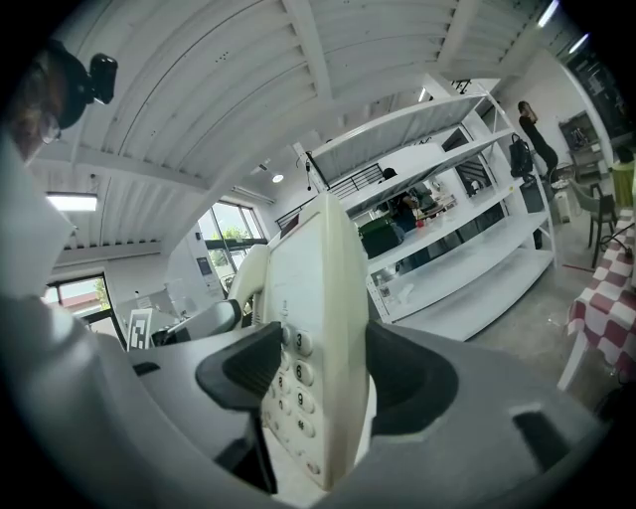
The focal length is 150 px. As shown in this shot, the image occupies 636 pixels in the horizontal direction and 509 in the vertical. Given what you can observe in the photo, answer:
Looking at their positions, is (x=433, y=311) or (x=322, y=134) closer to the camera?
(x=433, y=311)

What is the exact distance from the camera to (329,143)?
880 mm

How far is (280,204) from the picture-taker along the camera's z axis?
7.620 meters

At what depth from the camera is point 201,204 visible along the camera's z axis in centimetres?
181.6

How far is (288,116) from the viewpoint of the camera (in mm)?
1396

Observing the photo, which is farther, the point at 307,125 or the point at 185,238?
the point at 185,238

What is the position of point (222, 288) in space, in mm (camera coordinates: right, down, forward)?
(-2478, 961, 3379)

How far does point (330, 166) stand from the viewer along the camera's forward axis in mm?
1161

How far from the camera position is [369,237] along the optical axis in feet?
3.513

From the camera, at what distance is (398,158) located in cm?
410.4

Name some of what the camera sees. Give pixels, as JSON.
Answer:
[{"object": "keypad", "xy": [290, 382]}]

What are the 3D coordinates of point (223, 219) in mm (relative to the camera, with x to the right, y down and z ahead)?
(-3556, -1184, 4936)

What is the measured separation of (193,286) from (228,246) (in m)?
2.162

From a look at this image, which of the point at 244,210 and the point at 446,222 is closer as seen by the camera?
the point at 446,222

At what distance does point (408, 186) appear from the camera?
1.297m

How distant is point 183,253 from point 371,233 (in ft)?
12.918

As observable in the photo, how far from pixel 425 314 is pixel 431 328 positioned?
0.748 feet

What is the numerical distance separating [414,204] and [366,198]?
1.272m
